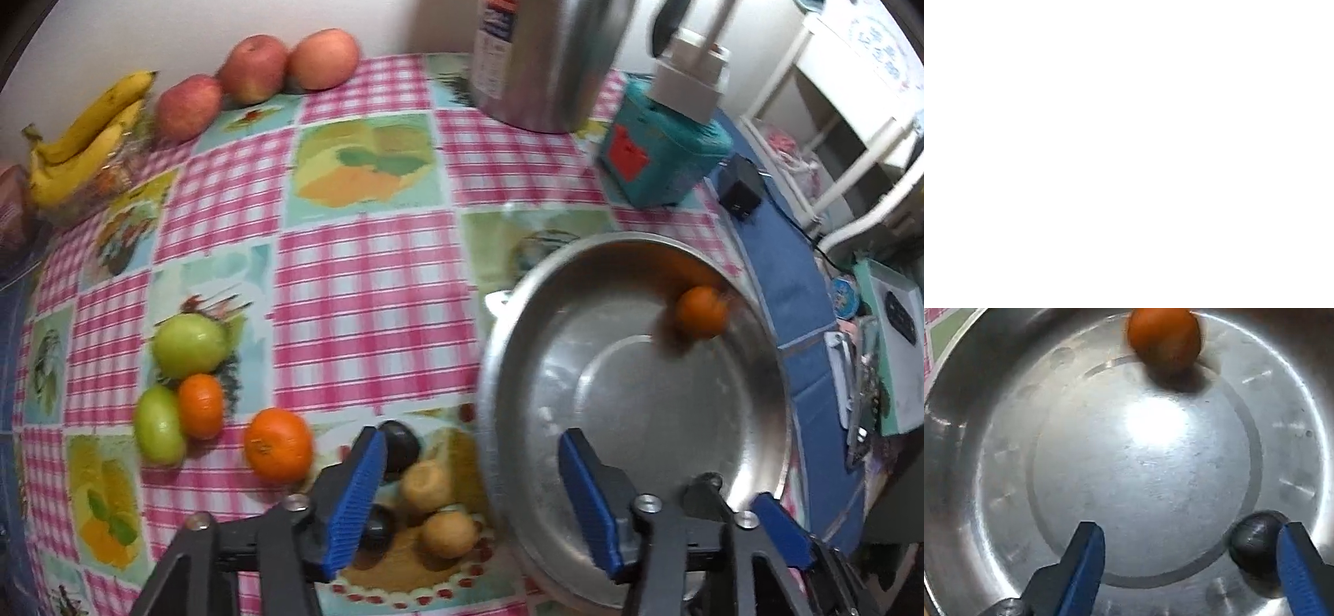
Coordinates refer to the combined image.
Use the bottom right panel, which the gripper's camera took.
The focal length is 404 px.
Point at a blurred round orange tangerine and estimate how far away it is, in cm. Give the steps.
Position in the image: (1164, 336)
Opposite edges: (1138, 359), (1193, 312)
Size in the image = √((1193 − 1138)² + (359 − 312)²) = 72 px
Real size ≈ 3.5 cm
Distance from the camera = focal length × real size / size in the image = 404 × 3.5 / 72 = 19.6 cm
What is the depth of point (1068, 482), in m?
0.188
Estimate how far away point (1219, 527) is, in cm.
17.2
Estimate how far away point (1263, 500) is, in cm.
17.3
